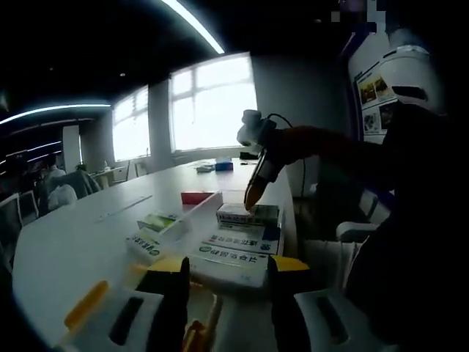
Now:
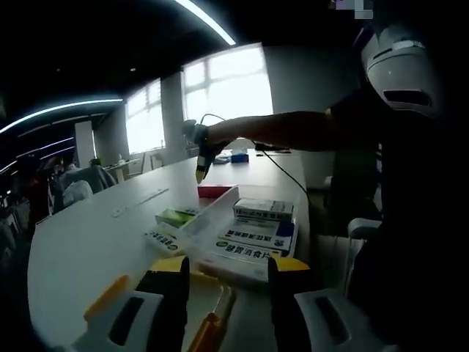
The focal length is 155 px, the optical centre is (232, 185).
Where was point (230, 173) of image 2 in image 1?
[214, 180]
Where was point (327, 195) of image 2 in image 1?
[311, 203]
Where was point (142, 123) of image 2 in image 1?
[128, 130]
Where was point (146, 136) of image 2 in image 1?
[131, 144]
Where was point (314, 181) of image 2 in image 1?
[298, 189]
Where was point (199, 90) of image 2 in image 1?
[186, 98]
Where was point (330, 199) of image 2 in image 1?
[315, 205]
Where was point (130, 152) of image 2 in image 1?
[116, 159]
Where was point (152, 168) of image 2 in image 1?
[136, 175]
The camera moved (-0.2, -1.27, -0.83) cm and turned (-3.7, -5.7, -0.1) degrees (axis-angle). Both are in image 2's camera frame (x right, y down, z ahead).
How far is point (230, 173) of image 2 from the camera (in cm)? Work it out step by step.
Match in image 1: (214, 180)
Lens distortion: small
Without the rotation = (214, 180) rotated by (3.7, 5.7, 0.1) degrees = (229, 170)
Disparity in y = 170 − 173 = -3 px, too small to triangulate
Depth ≈ 82.5 cm
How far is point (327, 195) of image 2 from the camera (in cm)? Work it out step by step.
Match in image 1: (311, 203)
Lens distortion: too large to triangulate
Depth ≈ 110.9 cm
